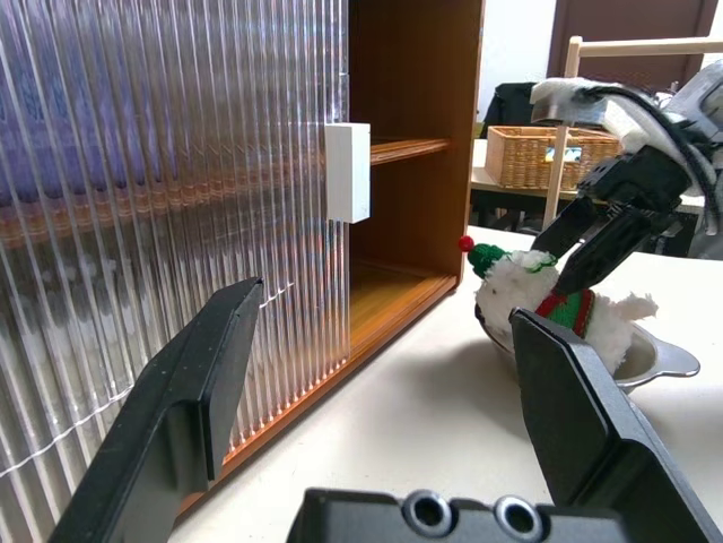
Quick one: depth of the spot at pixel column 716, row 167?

0.270 meters

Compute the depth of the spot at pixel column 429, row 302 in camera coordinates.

0.430 meters

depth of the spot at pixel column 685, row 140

0.268 meters

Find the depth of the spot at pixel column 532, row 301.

0.306 meters

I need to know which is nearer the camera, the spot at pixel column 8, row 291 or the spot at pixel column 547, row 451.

the spot at pixel column 547, row 451

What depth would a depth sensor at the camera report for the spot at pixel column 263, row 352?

0.252 meters

